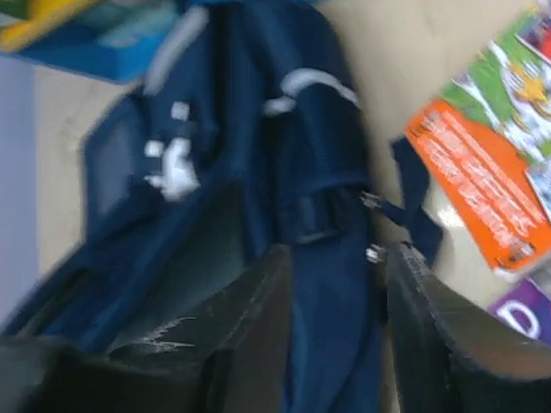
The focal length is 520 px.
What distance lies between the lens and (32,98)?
85.6 cm

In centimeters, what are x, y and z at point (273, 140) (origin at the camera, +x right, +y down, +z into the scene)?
(-0.1, -4.5, 35.6)

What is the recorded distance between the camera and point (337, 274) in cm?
32.8

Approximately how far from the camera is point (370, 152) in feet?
1.311

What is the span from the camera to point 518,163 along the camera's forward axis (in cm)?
29.1

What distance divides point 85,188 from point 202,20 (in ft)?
0.818

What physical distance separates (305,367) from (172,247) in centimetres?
12.0

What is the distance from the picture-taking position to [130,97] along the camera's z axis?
1.687 ft

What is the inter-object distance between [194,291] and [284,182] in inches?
3.62

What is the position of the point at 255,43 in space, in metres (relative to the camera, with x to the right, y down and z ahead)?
(-0.014, -0.120, 0.382)

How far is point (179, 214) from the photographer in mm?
361

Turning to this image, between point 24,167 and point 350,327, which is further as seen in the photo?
point 24,167

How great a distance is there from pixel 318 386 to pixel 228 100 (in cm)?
20.3

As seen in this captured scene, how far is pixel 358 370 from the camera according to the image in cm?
32.5

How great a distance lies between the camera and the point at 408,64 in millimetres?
379

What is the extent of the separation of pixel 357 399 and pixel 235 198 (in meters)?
0.150

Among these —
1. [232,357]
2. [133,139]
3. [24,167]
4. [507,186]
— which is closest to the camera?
[232,357]

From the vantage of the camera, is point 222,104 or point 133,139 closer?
point 222,104

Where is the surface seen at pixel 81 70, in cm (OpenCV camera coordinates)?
(-21.9, -15.6, 61.4)

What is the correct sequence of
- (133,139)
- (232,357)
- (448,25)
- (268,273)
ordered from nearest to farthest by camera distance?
1. (232,357)
2. (268,273)
3. (448,25)
4. (133,139)

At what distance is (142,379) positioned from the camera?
0.156 feet

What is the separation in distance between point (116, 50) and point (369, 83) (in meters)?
0.364

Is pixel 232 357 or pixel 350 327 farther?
pixel 350 327
